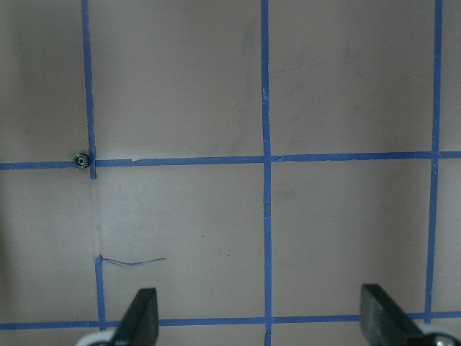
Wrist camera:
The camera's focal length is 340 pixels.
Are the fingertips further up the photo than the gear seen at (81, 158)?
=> no
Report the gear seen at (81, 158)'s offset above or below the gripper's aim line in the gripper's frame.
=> up: 1.7 inches
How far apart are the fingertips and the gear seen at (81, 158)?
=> approx. 15.2 inches
